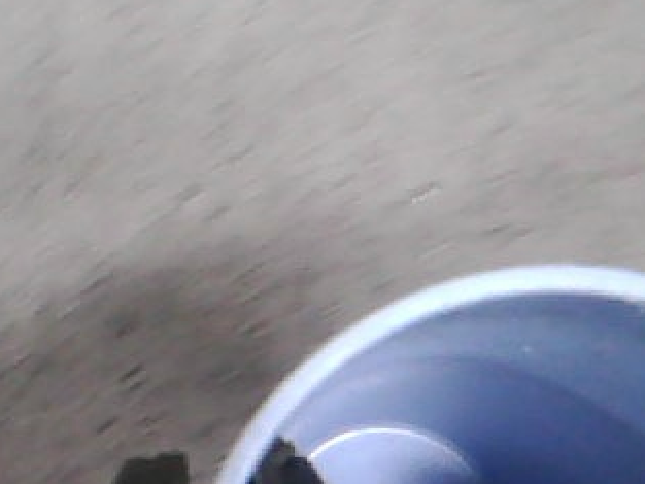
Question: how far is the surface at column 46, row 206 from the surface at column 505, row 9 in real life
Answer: Approx. 141mm.

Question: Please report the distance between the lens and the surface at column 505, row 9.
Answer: Approx. 295mm.

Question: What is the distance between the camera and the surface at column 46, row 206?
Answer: Approx. 238mm.

